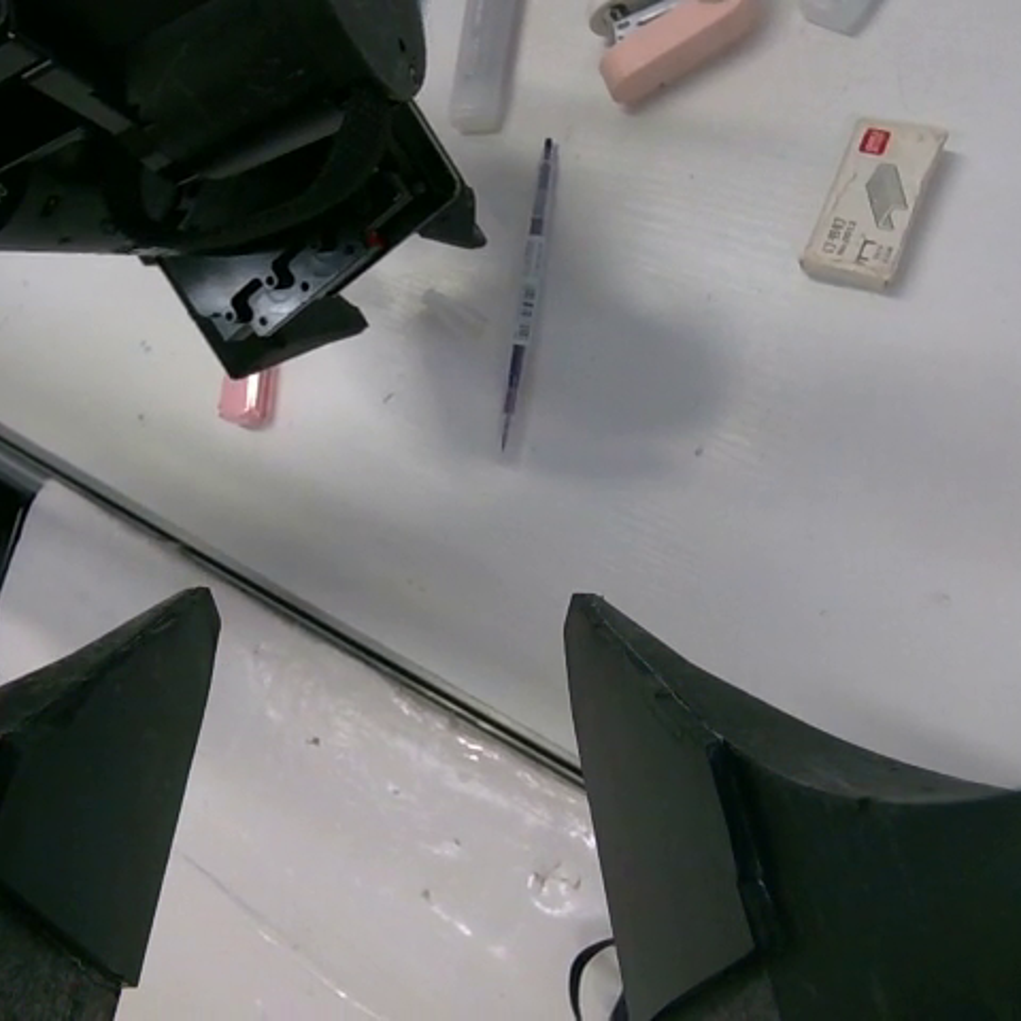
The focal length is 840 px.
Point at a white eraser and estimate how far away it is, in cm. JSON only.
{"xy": [890, 164], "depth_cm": 29.2}
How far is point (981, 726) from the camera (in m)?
0.287
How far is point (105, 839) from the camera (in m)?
0.099
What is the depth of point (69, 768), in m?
0.089
